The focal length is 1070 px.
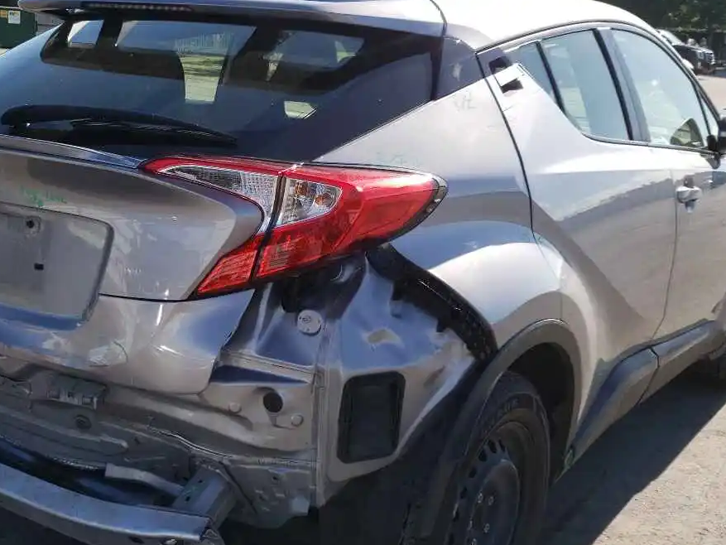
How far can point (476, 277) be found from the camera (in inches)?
108

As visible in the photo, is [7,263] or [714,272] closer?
[7,263]

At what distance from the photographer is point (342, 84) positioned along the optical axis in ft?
8.97

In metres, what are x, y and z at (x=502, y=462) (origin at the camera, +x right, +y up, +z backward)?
(0.40, -0.55, -3.08)

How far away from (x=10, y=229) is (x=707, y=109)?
3.28m

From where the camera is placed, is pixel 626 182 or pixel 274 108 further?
pixel 626 182

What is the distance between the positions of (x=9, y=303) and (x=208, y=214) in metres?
0.66

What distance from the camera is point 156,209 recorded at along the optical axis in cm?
245

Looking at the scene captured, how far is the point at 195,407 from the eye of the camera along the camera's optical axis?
8.15ft

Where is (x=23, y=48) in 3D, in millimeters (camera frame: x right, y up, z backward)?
(-1070, 706, -3359)

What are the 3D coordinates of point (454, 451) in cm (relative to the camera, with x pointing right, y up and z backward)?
(23, -45, -266)

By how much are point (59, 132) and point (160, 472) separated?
2.94 feet

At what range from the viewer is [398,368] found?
2499mm

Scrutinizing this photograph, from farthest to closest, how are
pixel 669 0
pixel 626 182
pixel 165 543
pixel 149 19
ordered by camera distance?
pixel 669 0, pixel 626 182, pixel 149 19, pixel 165 543

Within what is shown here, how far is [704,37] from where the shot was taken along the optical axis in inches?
2318

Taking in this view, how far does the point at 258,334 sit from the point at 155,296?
0.26m

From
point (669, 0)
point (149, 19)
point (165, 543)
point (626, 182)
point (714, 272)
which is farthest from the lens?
point (669, 0)

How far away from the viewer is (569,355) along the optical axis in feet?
10.7

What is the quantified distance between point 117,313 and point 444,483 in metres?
0.90

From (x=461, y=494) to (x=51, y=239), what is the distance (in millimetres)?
1274

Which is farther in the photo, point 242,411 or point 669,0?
point 669,0

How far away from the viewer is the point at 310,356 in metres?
2.39

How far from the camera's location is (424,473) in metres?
2.62
